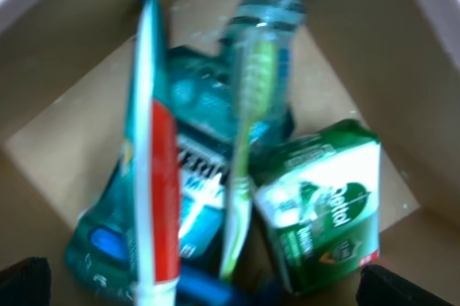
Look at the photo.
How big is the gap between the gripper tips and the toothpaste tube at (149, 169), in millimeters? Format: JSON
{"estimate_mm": 51}
